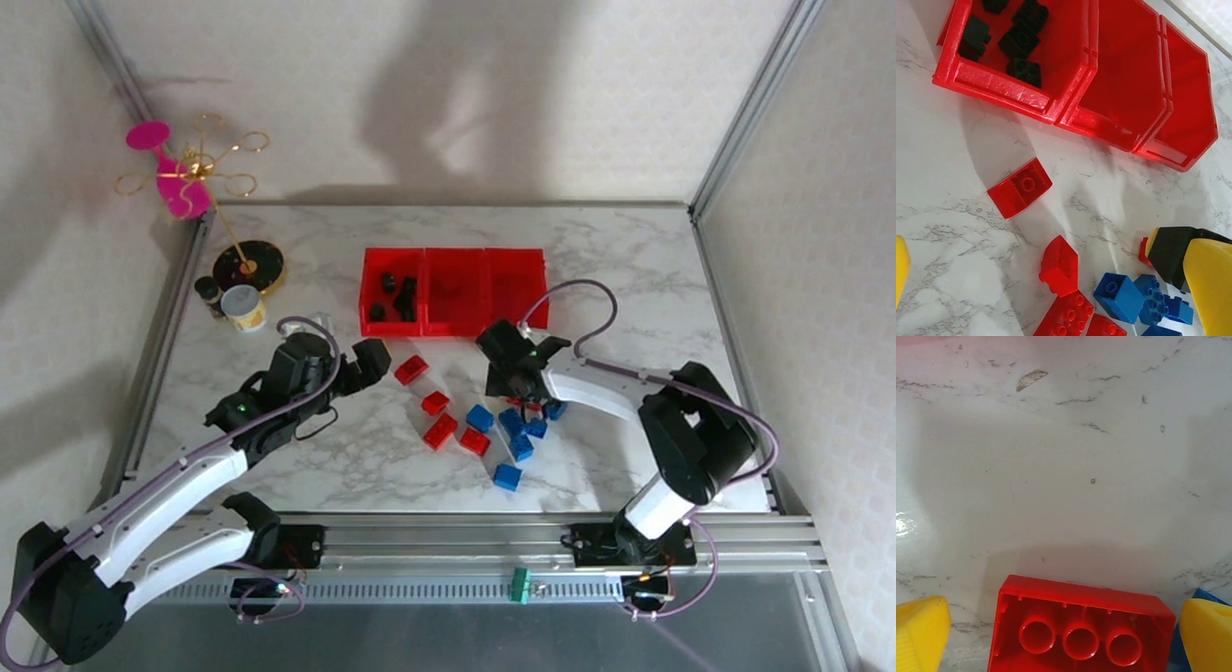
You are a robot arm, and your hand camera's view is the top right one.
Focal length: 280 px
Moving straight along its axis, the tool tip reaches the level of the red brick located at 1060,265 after 10.5 cm.
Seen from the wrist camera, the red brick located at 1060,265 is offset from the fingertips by 1.2 cm right.
